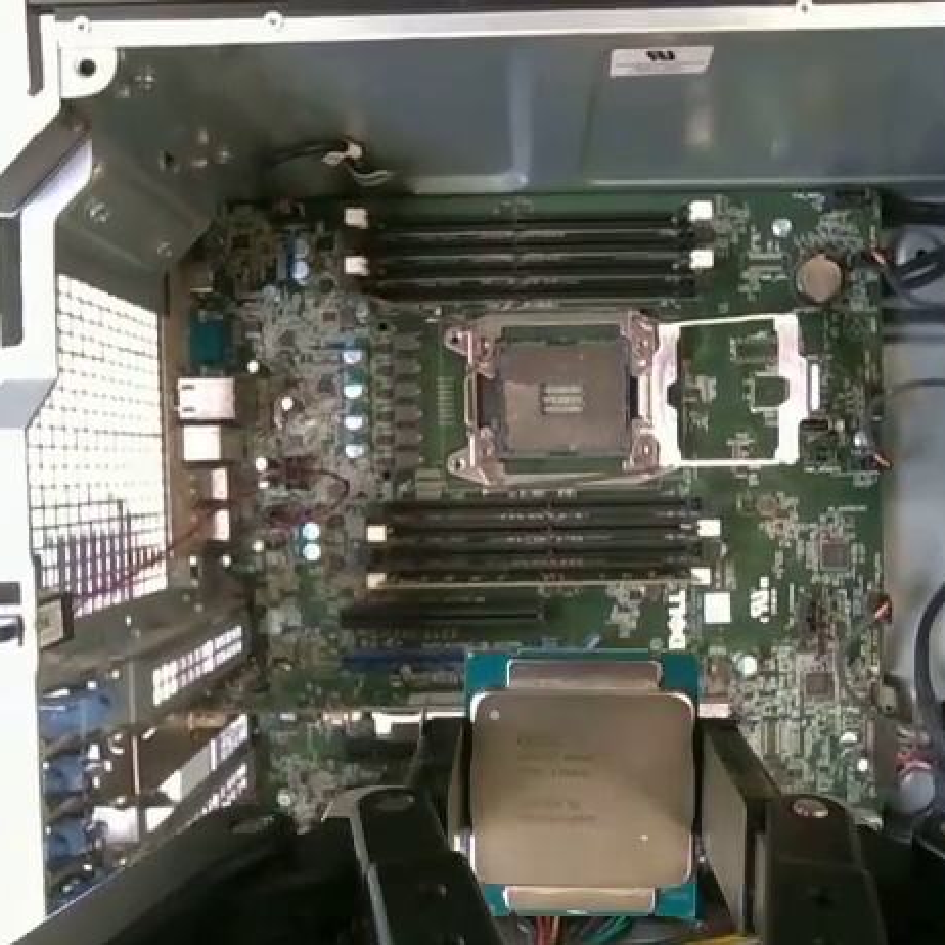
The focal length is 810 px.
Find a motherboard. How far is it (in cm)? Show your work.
Location: (555, 420)
Edge pixels: (240, 508), (880, 494)
Apparent size = √((880 − 240)² + (508 − 494)²) = 640 px
True size ≈ 28.5 cm
Depth = focal length × true size / apparent size = 810 × 28.5 / 640 = 36.1 cm
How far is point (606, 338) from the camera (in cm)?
35.6
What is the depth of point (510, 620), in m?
0.36
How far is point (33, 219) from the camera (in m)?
0.23
